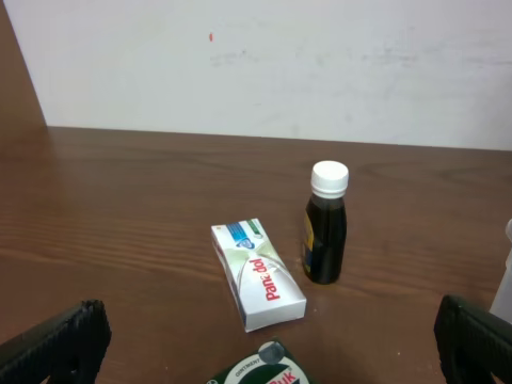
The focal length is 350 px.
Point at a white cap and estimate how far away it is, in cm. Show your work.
Position in the image: (331, 172)
Endpoints: (330, 161), (330, 198)
Span in the image = 198 - 161 = 37 px
Real span ≈ 3.1 cm
Depth = focal length × real span / span in the image = 350 × 3.1 / 37 = 29.3 cm
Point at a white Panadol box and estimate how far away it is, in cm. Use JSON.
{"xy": [269, 298], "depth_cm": 27.3}
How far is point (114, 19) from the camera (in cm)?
52.6
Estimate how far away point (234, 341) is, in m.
0.27
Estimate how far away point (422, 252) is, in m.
0.36
